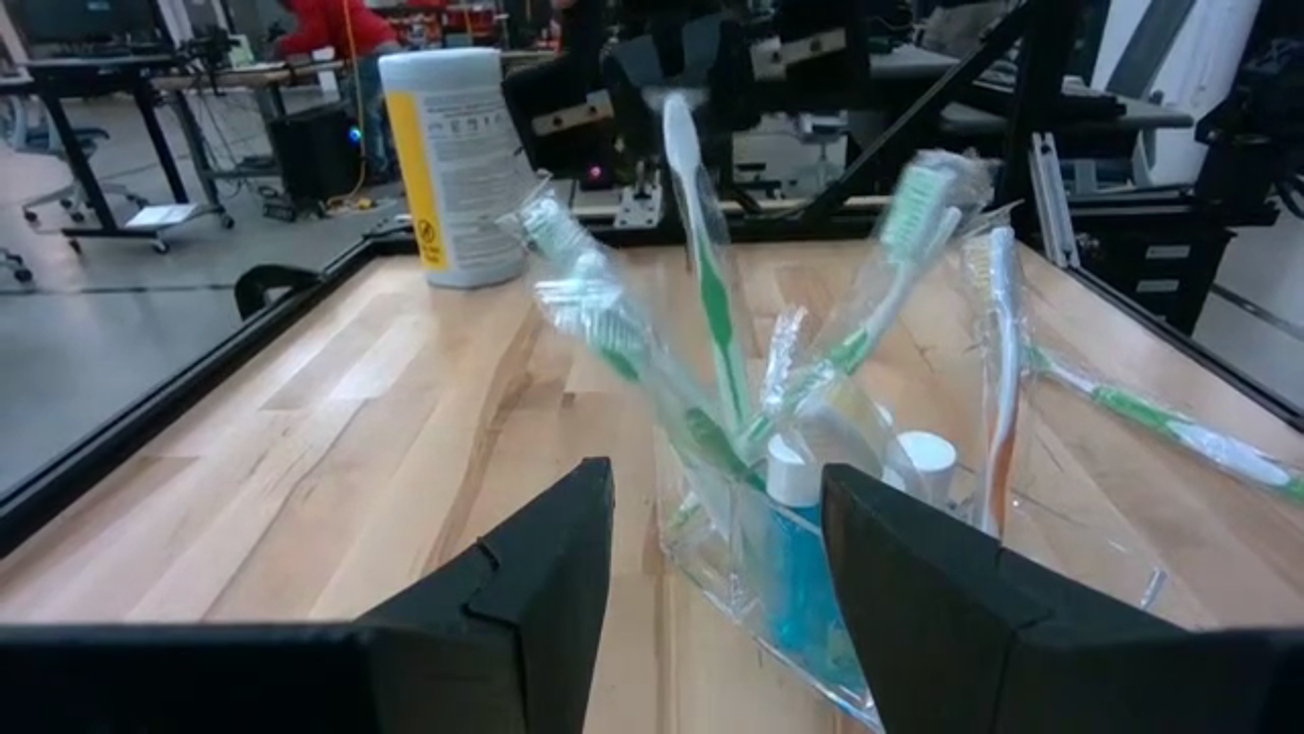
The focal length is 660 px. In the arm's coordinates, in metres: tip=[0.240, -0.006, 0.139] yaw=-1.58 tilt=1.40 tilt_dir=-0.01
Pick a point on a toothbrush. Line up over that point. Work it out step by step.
Toothbrush: at (1225, 449)
Going straight down, the gripper lands: below the image
Error right in the image ≈ 0.300 m
Error up in the image ≈ 0.208 m
Image right, in the arm's axes = (cos(yaw), sin(yaw)) = (cos(-1.58), sin(-1.58)) = (-0.009, -1.000)
Image up, in the arm's axes = (-sin(yaw), cos(yaw)) = (1.000, -0.009)
Move = error right × image right + error up × image up = 0.300 × (-0.009, -1.000) + 0.208 × (1.000, -0.009) = (0.205, -0.302) m
Target = tip + move = (0.240, -0.006) + (0.205, -0.302) = (0.445, -0.308) m
Distance to move = √(0.205² + (-0.302)²) = 0.365 m
Lined up to begin with (within 0.02 m)? 0.365 ≥ 0.02, so no
